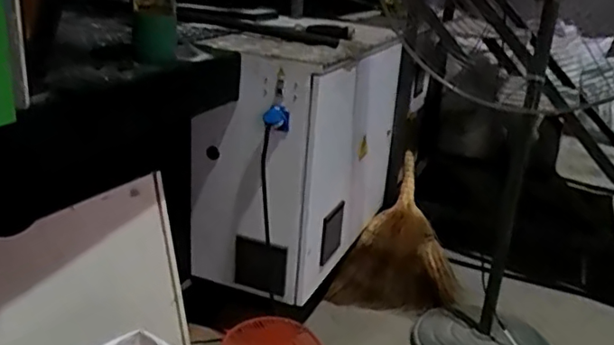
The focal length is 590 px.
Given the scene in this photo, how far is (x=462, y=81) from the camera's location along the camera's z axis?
7.769 ft

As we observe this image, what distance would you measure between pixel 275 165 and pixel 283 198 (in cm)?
8.6

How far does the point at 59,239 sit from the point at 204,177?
51.8 centimetres

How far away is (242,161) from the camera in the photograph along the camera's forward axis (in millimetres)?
1515

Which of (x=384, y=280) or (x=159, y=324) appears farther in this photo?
(x=384, y=280)

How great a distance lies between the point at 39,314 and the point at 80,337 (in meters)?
0.108

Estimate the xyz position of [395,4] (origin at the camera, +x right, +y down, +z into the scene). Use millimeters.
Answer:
(352, -666, 2321)

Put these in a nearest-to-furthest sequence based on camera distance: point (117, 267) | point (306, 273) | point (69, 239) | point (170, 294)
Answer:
point (69, 239), point (117, 267), point (170, 294), point (306, 273)

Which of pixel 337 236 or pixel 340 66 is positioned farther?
pixel 337 236

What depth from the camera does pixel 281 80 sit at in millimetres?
1359

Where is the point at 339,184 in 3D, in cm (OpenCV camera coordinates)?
(8.9, 3.4, 163.2)

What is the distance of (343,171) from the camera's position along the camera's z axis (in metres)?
1.649

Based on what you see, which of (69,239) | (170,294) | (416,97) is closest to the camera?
(69,239)

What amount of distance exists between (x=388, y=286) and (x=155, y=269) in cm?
88.4

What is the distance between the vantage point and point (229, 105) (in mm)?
1417

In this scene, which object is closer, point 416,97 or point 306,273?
point 306,273

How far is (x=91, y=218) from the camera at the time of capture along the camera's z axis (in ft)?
3.749

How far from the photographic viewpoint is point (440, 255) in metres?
1.984

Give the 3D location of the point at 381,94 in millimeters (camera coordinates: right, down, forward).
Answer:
(234, -245, 1840)

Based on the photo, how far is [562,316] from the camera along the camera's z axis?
194.2cm

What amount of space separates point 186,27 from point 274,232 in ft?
2.182

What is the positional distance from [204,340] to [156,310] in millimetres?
429

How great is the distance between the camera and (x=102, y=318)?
3.789 ft
